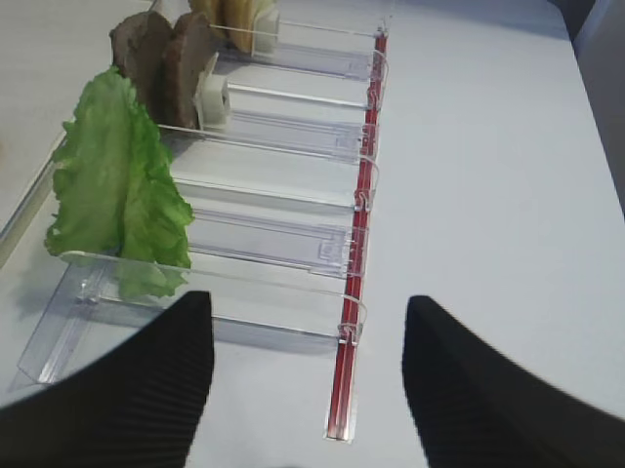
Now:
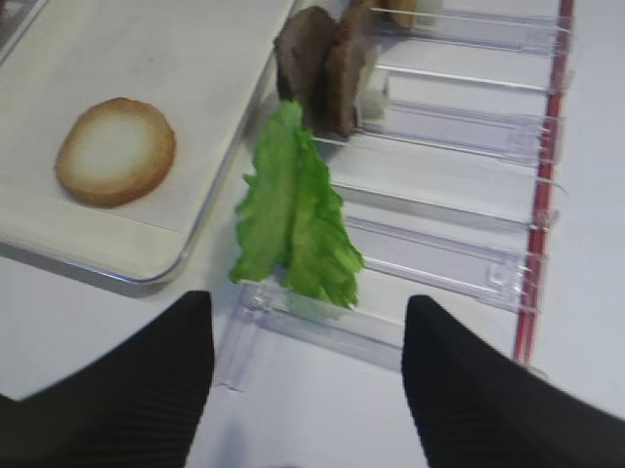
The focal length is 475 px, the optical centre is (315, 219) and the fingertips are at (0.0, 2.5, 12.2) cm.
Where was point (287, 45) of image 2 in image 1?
[124, 36]
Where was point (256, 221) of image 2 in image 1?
[78, 178]
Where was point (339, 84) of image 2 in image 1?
[175, 73]
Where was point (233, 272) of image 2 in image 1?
[51, 234]
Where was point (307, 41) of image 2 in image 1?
[144, 39]
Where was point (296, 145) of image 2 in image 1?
[126, 113]
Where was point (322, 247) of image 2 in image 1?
[152, 210]
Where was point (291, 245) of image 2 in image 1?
[123, 228]
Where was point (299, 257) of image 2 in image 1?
[130, 234]
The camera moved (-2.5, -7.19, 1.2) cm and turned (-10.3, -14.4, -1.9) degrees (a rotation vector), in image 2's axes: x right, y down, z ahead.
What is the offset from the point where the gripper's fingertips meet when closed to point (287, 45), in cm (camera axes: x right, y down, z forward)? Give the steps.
In image 1: (124, 36)
Lens distortion: small
Corrected for the turn = (124, 36) rotated by (10.3, 14.4, 1.9) degrees = (250, -59)
Shift in y = -59 - 45 = -104 px
Pixels from centre = -59 - 219 = -278 px
Depth = (focal length · move down - pixels from centre · move ahead) / shift = (475 · (-7.19) - (-278) · 1.2) / (-104) = (-3415.25 - (-333.6)) / (-104) = -3081.65 / (-104) = 29.6 cm
Right of the camera = (x - centre x) · depth / focal length = (287 - 315) · 29.6 / 475 = -1.7 cm
Down from the camera = (y - centre y) · depth / focal length = (45 - 219) · 29.6 / 475 = -10.8 cm
Offset = (right, down, depth) - fingertips = (-1.7, -10.8, 29.6) - (0.0, 2.5, 12.2) = (-1.7, -13.3, 17.4) cm
Is that point where the fingertips would close? no
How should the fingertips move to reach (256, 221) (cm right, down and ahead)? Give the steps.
In image 1: (78, 178)
Lens distortion: small
Corrected for the turn = (78, 178) rotated by (10.3, 14.4, 1.9) degrees = (211, 91)
Shift in y = 91 - 221 = -130 px
Pixels from centre = 91 - 219 = -128 px
Depth = (focal length · move down - pixels from centre · move ahead) / shift = (475 · (-7.19) - (-128) · 1.2) / (-130) = (-3415.25 - (-153.6)) / (-130) = -3261.65 / (-130) = 25.1 cm
Right of the camera = (x - centre x) · depth / focal length = (256 - 315) · 25.1 / 475 = -3.1 cm
Down from the camera = (y - centre y) · depth / focal length = (221 - 219) · 25.1 / 475 = 0.1 cm
Offset = (right, down, depth) - fingertips = (-3.1, 0.1, 25.1) - (0.0, 2.5, 12.2) = (-3.1, -2.4, 12.9) cm
Is that point where the fingertips would close? no
